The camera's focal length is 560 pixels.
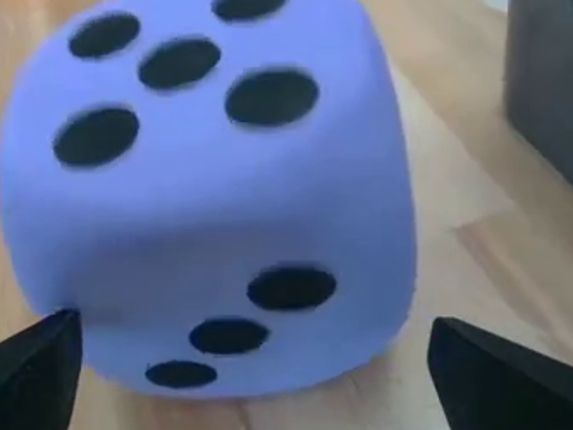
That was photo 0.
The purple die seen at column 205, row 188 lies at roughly 9.2 centimeters from the camera.
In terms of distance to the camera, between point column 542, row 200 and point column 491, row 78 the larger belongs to point column 491, row 78.
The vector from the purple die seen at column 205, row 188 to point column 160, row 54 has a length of 3.9 centimeters.
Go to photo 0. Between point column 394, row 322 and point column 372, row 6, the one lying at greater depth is point column 372, row 6.
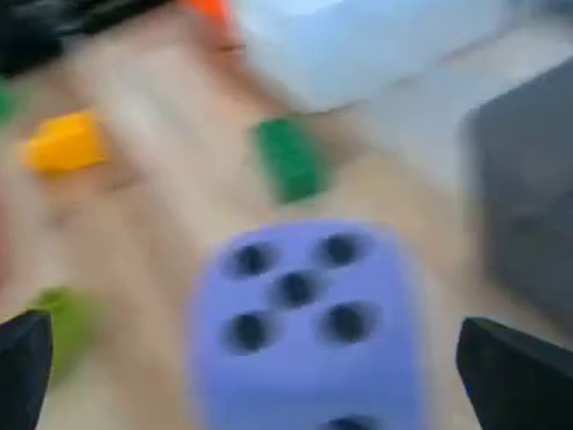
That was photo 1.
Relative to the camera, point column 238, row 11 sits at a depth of 43.8 centimeters.
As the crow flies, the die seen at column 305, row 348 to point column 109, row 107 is 36.3 centimeters.
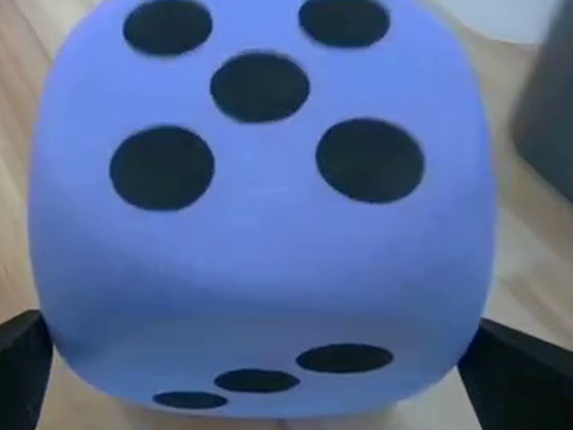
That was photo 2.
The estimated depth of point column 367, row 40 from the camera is 8.6 centimeters.
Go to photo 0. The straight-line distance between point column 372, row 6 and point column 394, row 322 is 16.3 centimeters.
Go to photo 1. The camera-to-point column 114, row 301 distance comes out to 31.5 centimeters.
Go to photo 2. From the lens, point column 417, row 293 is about 8.2 centimeters away.
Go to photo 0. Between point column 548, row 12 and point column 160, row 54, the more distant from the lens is point column 548, row 12.
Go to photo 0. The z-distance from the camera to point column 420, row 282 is 16.5 centimeters.
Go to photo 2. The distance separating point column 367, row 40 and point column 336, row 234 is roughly 3.0 centimeters.
